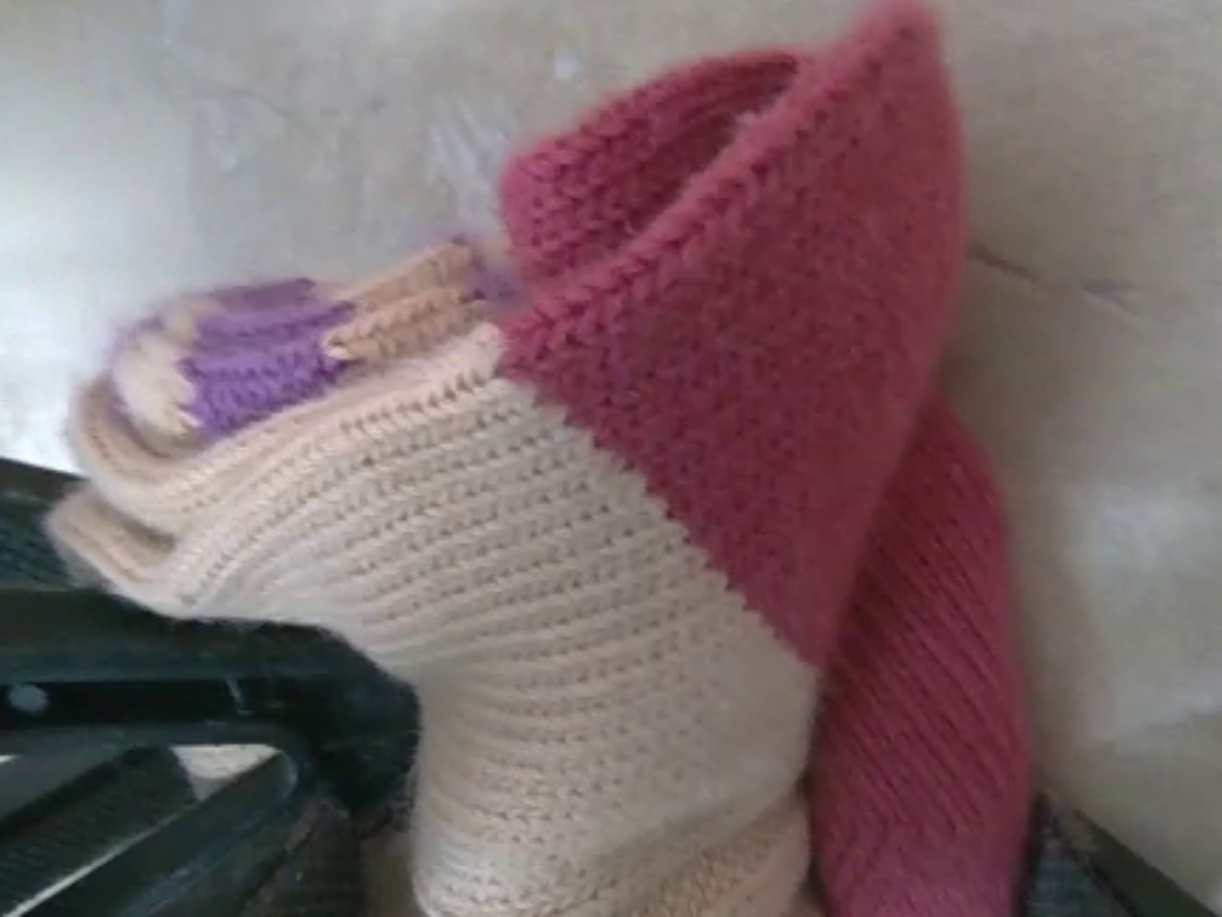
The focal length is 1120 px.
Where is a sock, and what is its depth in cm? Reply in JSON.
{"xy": [581, 508], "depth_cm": 6.4}
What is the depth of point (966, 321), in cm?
8.8
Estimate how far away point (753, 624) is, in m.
0.070
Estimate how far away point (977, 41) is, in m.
0.082
